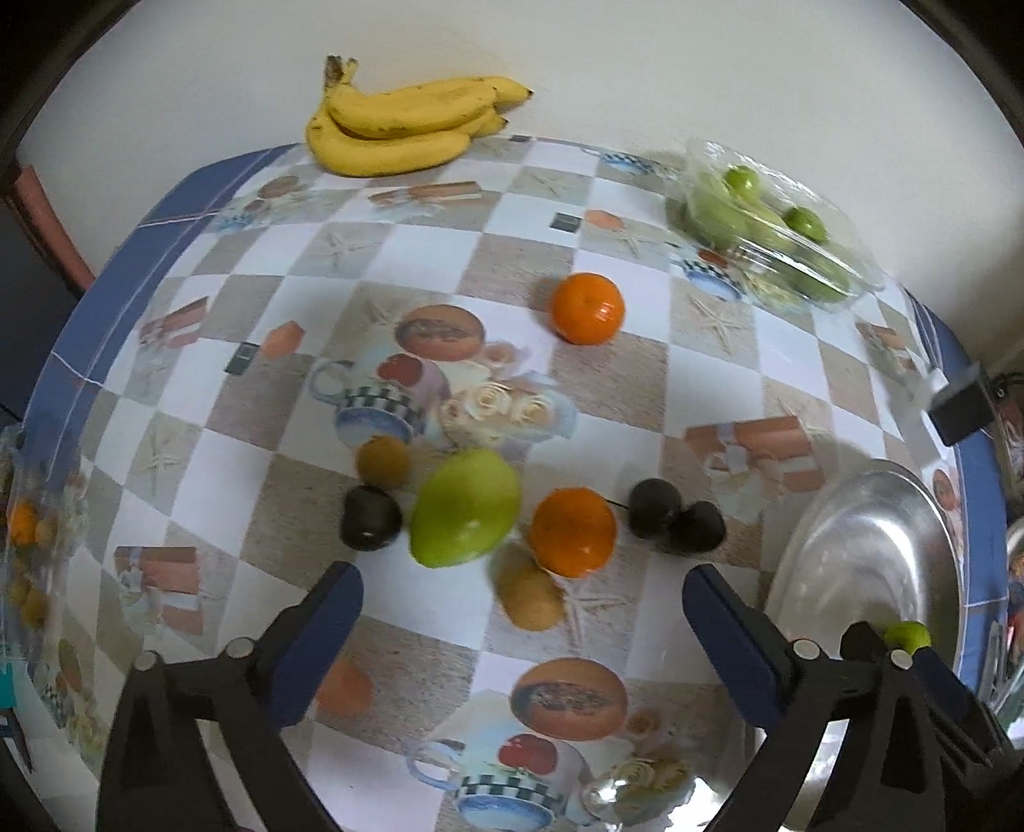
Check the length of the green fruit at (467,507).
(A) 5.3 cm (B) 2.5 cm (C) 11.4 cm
A

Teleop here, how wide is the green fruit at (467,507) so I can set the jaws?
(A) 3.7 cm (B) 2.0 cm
A

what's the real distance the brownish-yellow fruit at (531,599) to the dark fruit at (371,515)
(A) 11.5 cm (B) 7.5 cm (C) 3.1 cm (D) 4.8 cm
B

